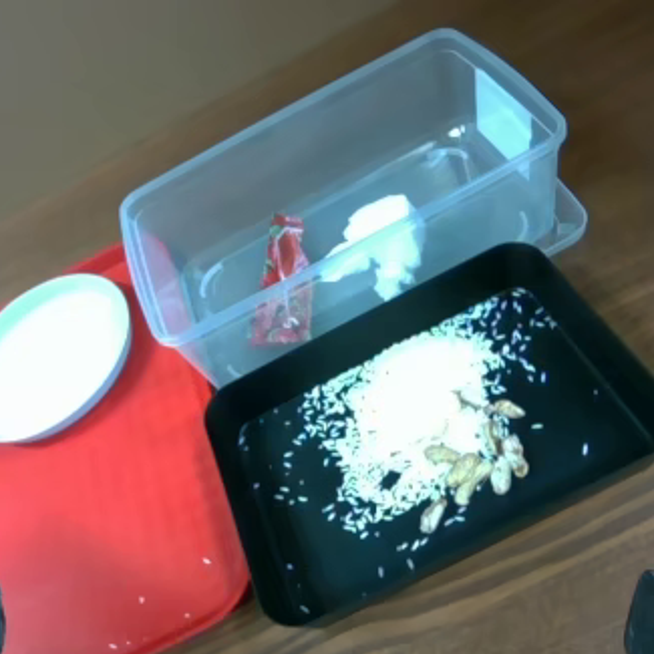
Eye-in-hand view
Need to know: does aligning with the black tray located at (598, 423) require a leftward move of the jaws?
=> No
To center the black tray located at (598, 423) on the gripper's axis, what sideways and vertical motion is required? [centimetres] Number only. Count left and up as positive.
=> [-17.8, -13.7]
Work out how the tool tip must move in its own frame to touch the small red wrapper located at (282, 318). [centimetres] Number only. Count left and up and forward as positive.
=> [2.4, -9.3, 35.6]
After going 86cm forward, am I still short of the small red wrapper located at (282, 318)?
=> No
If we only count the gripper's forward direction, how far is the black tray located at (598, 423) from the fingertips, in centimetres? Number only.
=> 28.9
